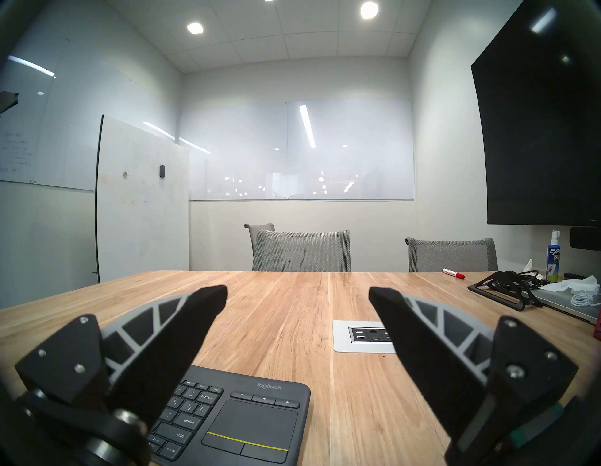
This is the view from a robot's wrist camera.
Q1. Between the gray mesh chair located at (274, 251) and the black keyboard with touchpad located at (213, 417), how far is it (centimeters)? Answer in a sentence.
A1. Measured in 3D, the distance from the black keyboard with touchpad located at (213, 417) to the gray mesh chair located at (274, 251) is 90.7 cm.

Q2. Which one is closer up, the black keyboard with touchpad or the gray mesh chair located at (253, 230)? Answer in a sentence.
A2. Of the black keyboard with touchpad and the gray mesh chair located at (253, 230), the shallower in depth is the black keyboard with touchpad.

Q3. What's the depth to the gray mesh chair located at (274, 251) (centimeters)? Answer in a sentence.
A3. The depth of the gray mesh chair located at (274, 251) is 109.7 cm.

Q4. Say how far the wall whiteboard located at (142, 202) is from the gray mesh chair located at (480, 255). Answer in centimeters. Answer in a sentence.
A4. The wall whiteboard located at (142, 202) and the gray mesh chair located at (480, 255) sit about 257.6 cm from each other.

